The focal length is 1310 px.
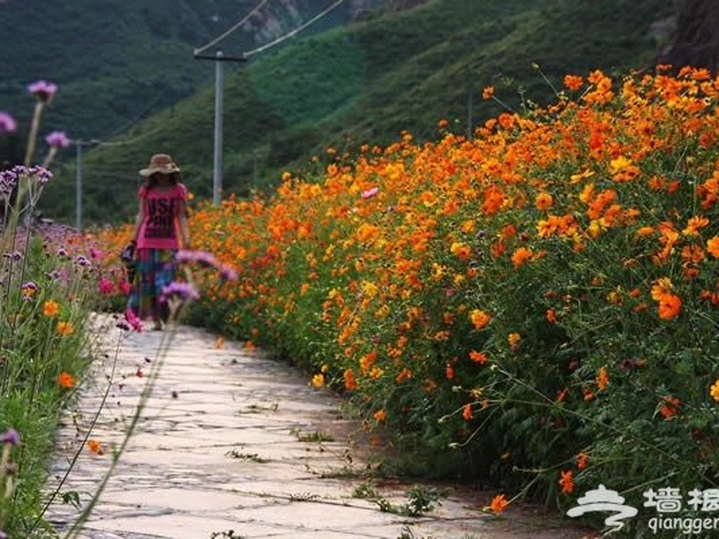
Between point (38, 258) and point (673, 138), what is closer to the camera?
point (673, 138)

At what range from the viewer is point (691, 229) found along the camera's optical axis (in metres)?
3.73

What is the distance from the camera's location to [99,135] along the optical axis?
227 feet

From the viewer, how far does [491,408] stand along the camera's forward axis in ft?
17.3

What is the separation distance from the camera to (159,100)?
7096 cm

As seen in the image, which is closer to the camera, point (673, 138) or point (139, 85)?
point (673, 138)

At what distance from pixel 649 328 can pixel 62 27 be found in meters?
74.2

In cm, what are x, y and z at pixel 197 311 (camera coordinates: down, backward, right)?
(49, -1501, -185)

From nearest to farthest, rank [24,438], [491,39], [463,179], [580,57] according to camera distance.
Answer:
[24,438] → [463,179] → [580,57] → [491,39]

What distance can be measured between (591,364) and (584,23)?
47.5 meters

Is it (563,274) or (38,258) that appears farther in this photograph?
(38,258)

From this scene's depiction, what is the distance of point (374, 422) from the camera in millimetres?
6406

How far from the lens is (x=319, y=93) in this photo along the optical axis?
64.7 metres

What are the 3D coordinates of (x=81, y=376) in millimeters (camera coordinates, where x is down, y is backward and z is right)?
(570, -6980, -1477)

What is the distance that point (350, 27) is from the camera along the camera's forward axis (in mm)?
73631

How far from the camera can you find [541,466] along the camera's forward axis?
490 centimetres

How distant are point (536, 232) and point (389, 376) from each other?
1291mm

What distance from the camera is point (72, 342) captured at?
6.99 meters

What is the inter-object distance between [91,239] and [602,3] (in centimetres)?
4486

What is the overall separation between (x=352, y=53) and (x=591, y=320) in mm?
64757

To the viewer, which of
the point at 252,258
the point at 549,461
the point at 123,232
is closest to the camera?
the point at 549,461

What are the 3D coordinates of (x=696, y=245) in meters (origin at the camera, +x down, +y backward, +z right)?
(-0.07, -3.89, 1.00)

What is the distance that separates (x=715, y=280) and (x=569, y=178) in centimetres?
122
